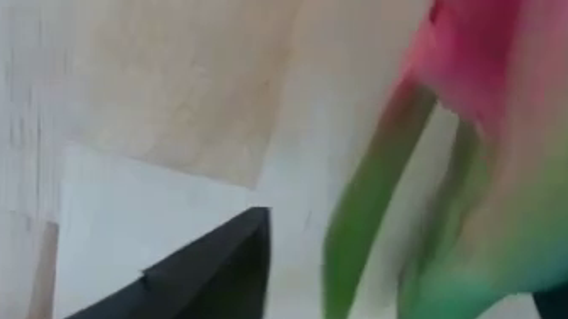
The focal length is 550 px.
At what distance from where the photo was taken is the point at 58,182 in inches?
5.36

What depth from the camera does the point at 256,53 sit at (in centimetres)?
11.6

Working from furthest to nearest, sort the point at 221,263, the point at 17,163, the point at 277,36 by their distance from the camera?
the point at 17,163 → the point at 277,36 → the point at 221,263

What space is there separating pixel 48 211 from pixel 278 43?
0.231 feet

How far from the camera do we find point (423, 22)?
0.11m

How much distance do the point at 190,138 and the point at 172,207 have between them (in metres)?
0.02

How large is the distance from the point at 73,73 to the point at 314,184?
57 mm

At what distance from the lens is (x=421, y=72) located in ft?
0.36

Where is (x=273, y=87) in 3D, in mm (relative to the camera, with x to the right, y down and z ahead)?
(-2, -16, 119)

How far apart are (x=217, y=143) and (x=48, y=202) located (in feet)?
0.15

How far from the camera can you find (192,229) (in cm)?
13.8

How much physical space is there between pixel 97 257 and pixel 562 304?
109 mm

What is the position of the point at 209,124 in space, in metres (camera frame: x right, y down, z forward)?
(-0.016, -0.008, 0.125)

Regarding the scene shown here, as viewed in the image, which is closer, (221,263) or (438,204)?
(221,263)

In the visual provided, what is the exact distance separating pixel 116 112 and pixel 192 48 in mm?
24

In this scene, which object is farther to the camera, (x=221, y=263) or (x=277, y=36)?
(x=277, y=36)

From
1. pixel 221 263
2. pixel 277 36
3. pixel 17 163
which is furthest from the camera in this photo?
pixel 17 163

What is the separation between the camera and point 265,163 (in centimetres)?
12.7

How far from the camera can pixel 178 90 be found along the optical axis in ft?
0.40

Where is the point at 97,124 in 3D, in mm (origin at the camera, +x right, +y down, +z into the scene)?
(-41, -8, 128)

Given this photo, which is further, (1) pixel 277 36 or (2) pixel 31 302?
(2) pixel 31 302

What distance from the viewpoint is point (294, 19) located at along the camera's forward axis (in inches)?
4.40

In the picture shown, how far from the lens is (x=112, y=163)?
13.2 centimetres
